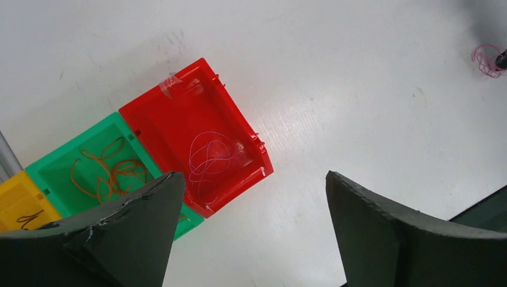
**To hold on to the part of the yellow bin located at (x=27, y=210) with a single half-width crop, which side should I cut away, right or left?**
right

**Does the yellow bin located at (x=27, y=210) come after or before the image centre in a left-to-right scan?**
before

